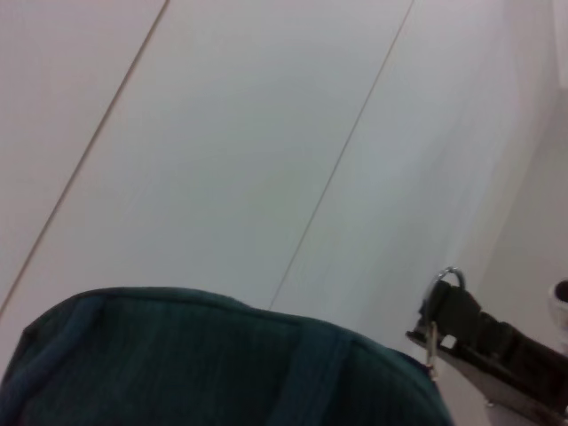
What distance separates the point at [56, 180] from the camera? About 44 cm from the camera.
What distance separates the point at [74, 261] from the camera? About 47 cm from the camera.
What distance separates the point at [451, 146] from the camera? About 105 cm from the camera.
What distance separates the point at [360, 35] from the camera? About 70 cm from the camera.
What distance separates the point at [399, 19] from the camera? About 78 cm from the camera.
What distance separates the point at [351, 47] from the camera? About 70 cm from the camera.
